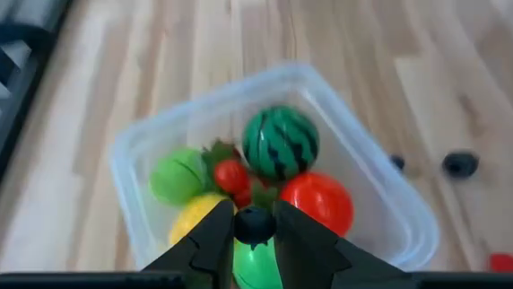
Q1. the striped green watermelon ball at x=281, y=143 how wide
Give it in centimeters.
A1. ~5.8 centimeters.

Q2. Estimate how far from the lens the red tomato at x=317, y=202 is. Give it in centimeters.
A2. ~20.1 centimeters.

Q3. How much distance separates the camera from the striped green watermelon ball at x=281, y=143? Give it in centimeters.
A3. ~21.2 centimeters.

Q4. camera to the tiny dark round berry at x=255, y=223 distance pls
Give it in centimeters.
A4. ~10.2 centimeters.

